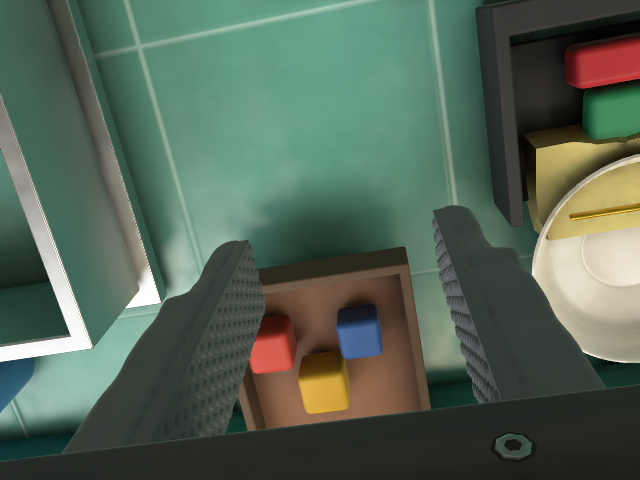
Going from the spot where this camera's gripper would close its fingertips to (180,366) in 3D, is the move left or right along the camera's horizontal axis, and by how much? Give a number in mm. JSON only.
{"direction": "left", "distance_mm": 36}

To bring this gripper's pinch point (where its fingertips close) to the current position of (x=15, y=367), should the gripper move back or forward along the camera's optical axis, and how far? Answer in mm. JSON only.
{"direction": "forward", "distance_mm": 344}

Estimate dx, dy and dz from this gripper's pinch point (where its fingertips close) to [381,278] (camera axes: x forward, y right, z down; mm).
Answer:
(279, 40, 24)

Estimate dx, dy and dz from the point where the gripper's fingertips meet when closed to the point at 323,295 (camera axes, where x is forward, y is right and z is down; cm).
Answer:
(28.7, -0.5, 3.8)

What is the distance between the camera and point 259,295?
0.184m

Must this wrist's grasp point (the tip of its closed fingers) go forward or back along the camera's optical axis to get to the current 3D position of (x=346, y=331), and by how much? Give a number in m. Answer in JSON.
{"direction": "forward", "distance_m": 0.261}

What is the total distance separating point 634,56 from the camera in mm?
390

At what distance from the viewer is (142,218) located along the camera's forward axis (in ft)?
1.633

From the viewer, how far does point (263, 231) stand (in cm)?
50.3

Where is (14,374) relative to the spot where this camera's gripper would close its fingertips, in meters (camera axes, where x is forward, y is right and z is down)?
(0.341, -0.276, 0.112)

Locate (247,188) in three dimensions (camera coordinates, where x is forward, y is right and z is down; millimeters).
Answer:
(490, -59, -42)

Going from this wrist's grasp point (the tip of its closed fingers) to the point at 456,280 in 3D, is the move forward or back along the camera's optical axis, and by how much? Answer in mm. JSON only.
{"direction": "back", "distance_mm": 53}

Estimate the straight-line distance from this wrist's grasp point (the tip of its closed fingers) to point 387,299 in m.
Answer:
0.291

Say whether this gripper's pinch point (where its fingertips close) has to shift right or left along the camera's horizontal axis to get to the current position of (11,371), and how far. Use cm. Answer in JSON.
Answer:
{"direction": "left", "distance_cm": 27.7}

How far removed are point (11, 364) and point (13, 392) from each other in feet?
0.082

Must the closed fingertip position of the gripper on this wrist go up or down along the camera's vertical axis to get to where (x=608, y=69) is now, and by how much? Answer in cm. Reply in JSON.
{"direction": "up", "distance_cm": 11.8}

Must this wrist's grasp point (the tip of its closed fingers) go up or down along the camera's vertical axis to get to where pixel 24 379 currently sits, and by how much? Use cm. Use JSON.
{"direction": "down", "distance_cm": 12.0}

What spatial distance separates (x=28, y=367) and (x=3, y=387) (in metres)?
0.039

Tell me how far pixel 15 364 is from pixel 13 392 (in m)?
0.024

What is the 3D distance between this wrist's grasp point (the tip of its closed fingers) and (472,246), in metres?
0.051
